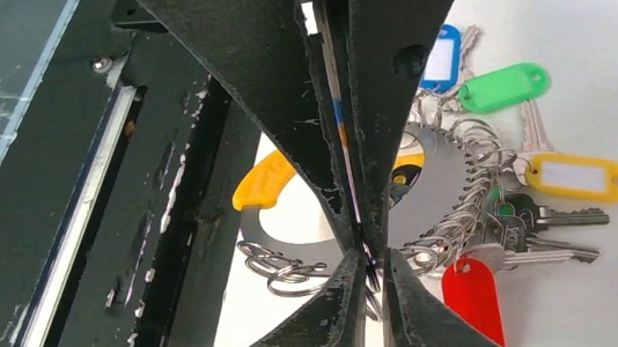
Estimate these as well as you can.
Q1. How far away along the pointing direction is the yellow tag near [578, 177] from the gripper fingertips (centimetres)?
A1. Roughly 7.9 centimetres ahead of the tips.

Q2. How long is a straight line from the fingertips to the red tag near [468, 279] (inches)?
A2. It's 2.8 inches.

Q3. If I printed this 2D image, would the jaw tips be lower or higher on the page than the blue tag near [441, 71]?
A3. The jaw tips are lower in the 2D image.

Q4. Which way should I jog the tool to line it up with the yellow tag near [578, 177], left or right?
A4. Right, as far as I can tell.

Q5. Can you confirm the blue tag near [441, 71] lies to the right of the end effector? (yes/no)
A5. yes

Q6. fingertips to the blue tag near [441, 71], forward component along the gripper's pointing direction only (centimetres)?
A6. 14.0 centimetres.

